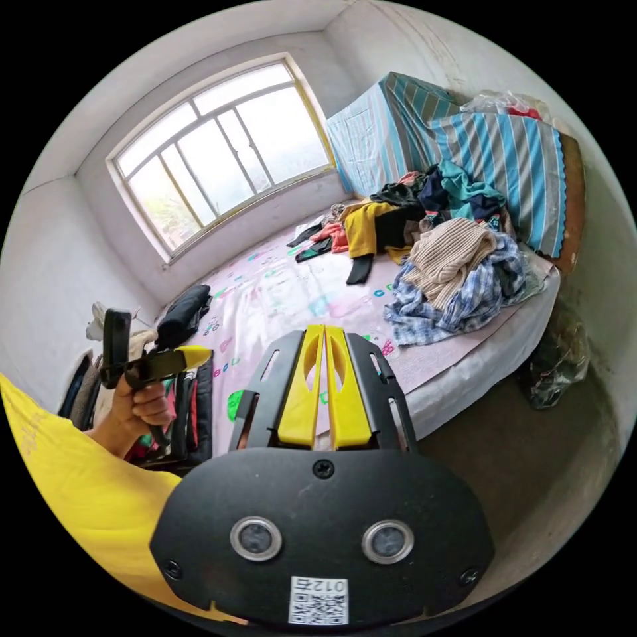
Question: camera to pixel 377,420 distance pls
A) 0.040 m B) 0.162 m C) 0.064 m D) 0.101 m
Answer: C

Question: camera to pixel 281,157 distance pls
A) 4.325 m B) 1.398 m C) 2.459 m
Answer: B

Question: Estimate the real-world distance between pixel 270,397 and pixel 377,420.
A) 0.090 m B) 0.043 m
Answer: B

